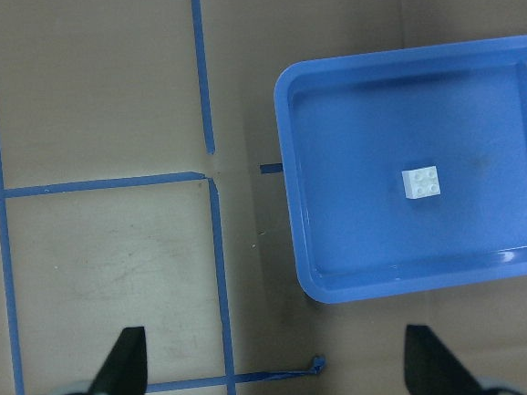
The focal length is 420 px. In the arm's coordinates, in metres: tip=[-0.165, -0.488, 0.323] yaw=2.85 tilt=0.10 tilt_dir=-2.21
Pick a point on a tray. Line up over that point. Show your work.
Tray: at (366, 118)
Where the gripper would land: (246, 224)
Offset right in the picture ≈ 0.142 m
Offset up in the picture ≈ 0.121 m
Picture right, in the arm's axes = (cos(yaw), sin(yaw)) = (cos(2.85), sin(2.85)) = (-0.958, 0.287)
Picture up, in the arm's axes = (-sin(yaw), cos(yaw)) = (-0.287, -0.958)
Move = offset right × picture right + offset up × picture up = 0.142 × (-0.958, 0.287) + 0.121 × (-0.287, -0.958) = (-0.171, -0.075) m
Target = tip + move = (-0.165, -0.488) + (-0.171, -0.075) = (-0.336, -0.563) m
Length of the move = √((-0.171)² + (-0.075)²) = 0.187 m
Already lined up (within 0.02 m)? 0.187 ≥ 0.02, so no
